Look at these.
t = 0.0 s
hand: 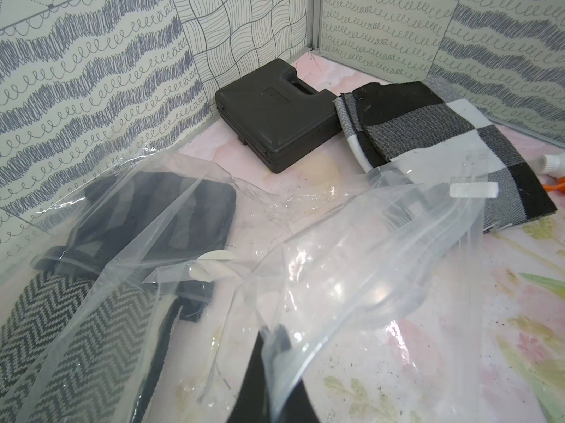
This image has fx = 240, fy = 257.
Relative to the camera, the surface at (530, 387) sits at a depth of 289 mm.
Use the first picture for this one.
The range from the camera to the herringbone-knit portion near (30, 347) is 295 mm.
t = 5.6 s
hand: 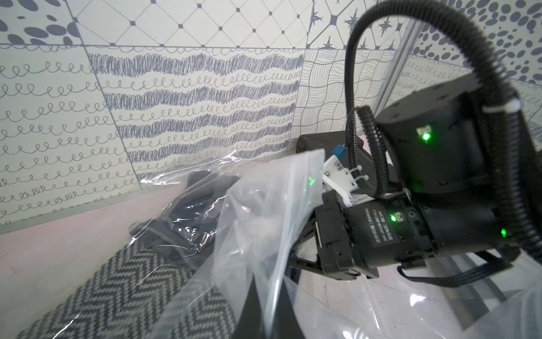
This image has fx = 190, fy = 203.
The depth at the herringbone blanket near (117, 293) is 239 mm.
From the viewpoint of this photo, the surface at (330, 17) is 435 mm away.
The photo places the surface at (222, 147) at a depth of 484 mm.
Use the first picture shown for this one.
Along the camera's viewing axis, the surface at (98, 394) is 271 mm out.
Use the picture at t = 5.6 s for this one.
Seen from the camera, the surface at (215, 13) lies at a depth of 328 mm.
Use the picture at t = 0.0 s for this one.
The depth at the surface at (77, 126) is 385 mm.
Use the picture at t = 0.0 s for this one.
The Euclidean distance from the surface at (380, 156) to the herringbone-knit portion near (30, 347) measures 566 mm.
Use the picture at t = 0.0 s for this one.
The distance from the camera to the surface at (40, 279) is 334 mm.
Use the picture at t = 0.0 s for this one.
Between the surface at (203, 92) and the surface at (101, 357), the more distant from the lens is the surface at (203, 92).
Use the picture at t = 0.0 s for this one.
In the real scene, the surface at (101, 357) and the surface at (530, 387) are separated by 510 mm, point to point.
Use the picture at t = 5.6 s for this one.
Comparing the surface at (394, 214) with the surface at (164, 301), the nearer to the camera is the surface at (394, 214).
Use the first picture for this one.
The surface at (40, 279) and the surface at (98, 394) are 188 mm apart.
